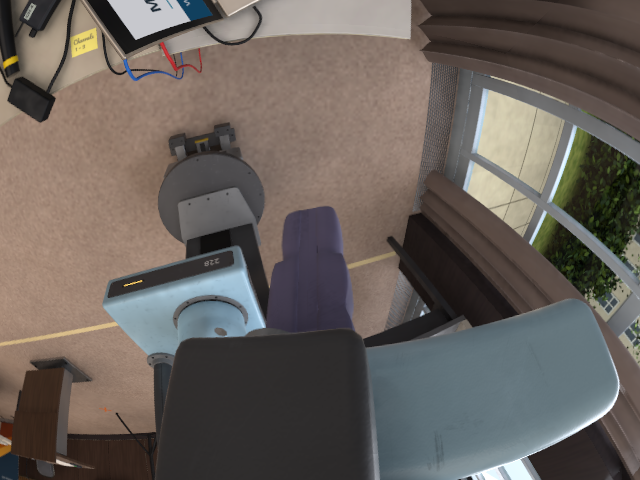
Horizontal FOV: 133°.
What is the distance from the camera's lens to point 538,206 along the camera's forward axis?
1.03 meters

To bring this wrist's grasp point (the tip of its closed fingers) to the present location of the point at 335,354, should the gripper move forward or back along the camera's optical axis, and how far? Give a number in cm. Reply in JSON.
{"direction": "back", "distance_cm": 8.5}

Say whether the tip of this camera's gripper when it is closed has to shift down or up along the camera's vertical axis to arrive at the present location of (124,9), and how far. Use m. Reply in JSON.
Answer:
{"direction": "up", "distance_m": 0.198}

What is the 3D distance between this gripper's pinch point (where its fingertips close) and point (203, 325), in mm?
427

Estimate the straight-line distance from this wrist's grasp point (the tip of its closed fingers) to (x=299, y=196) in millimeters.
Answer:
1324

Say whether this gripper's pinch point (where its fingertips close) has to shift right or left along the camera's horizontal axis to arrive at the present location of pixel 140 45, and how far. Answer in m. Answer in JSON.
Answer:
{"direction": "left", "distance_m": 0.155}

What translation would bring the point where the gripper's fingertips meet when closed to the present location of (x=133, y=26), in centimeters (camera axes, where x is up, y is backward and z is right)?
(18.1, -3.2, -16.3)

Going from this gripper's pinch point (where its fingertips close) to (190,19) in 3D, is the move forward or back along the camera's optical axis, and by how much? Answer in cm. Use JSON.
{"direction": "forward", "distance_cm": 10.8}

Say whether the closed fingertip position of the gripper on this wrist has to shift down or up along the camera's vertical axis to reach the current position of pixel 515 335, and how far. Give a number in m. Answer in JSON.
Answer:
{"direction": "down", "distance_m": 0.028}

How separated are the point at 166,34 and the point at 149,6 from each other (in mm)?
41

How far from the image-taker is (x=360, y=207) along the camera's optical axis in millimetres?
1603

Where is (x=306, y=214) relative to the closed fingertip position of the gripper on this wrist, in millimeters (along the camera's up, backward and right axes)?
(2, 8, -4)

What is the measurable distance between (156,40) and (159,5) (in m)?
0.06

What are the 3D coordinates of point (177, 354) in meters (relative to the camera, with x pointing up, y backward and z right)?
(-0.019, -0.038, -0.023)

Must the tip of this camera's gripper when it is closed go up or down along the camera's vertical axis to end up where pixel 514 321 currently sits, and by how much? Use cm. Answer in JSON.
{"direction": "down", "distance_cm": 2.6}

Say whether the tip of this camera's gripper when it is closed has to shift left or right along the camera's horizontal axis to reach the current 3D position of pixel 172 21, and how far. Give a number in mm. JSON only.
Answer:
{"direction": "left", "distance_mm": 156}

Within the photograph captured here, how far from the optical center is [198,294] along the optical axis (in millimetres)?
491

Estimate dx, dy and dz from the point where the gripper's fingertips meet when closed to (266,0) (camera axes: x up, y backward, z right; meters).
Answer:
(0.362, -0.187, -0.081)

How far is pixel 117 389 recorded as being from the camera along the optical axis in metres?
1.97

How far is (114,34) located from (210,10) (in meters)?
0.20
